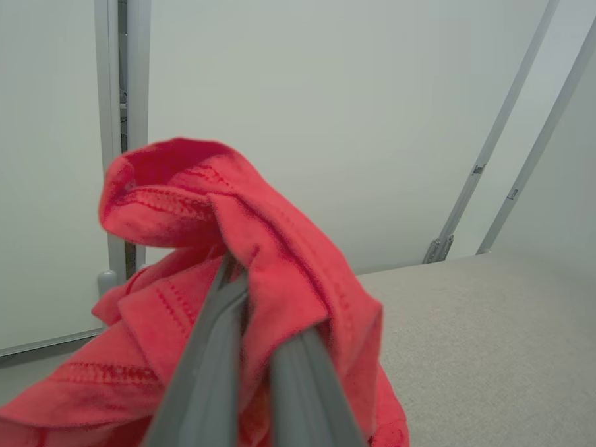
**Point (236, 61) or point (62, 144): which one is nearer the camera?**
In the comparison between point (236, 61) and point (62, 144), the closer to the camera is point (62, 144).

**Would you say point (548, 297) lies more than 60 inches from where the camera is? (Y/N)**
N.

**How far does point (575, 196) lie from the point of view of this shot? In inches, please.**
From the viewpoint of this photo, point (575, 196) is 36.4 inches away.

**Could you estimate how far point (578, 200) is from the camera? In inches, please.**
Seen from the camera, point (578, 200) lies at a depth of 36.0 inches.

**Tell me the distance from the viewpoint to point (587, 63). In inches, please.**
From the lens, point (587, 63) is about 35.0 inches away.

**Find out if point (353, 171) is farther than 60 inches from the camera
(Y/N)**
N.

